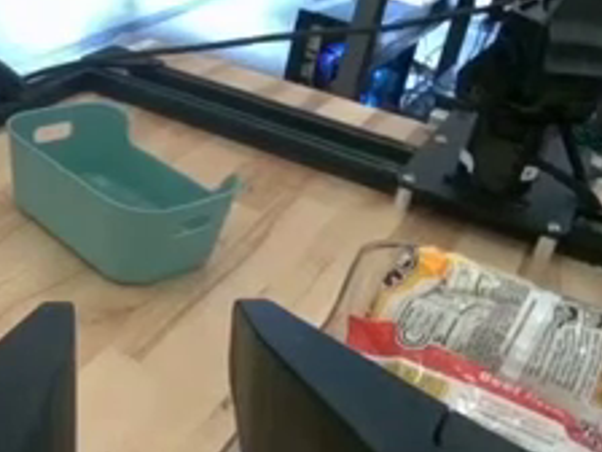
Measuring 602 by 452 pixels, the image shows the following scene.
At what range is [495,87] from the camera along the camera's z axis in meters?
0.68

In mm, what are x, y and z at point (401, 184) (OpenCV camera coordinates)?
(75, -33, 725)

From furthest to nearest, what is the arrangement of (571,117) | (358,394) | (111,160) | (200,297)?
(571,117) → (111,160) → (200,297) → (358,394)

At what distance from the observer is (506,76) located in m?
0.67

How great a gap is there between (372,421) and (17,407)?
0.098ft

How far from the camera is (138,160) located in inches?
24.78

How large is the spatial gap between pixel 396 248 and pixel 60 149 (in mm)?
292

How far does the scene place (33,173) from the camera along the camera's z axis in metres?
0.55

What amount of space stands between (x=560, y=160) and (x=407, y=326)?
38.5 centimetres

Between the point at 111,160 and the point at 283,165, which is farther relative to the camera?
the point at 283,165

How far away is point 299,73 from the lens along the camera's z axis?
9.039 ft

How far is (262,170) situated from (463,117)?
0.20 m

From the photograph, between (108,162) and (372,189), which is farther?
(372,189)

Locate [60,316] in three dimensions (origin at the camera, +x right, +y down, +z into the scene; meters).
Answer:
(-0.027, 0.010, 0.098)

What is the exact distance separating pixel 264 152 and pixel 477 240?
0.19 metres

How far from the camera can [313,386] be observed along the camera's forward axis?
0.08 meters

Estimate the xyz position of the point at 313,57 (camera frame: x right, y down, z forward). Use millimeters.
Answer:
(27, -515, 2736)

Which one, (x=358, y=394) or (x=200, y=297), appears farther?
(x=200, y=297)

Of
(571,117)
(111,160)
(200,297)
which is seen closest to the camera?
(200,297)

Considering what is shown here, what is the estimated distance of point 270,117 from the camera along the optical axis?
0.81 m

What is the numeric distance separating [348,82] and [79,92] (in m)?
1.42

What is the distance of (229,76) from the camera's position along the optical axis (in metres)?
0.89

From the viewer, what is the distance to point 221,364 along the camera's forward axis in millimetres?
491
